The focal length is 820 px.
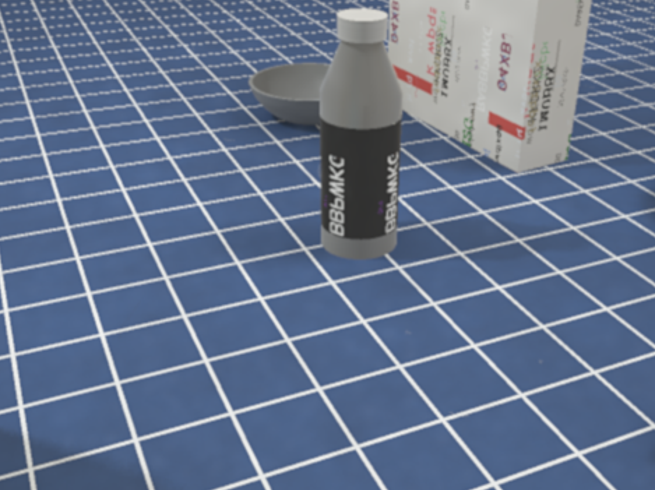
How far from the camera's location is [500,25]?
2.081ft

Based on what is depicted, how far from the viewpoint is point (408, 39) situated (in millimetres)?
751

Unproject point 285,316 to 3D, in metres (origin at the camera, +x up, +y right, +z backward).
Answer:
(-0.042, -0.024, -0.482)

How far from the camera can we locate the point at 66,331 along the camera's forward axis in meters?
0.470

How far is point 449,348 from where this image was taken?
45.2cm

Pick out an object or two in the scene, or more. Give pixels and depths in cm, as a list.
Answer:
- bottle (361,140): 49.8 cm

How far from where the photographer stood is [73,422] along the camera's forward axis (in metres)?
0.403

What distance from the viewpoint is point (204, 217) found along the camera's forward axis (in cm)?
59.4

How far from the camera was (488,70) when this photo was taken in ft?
2.168

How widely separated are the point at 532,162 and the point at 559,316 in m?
0.216

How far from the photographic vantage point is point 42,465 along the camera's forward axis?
1.241 ft

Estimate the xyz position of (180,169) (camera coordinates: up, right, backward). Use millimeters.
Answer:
(61, -117, -667)
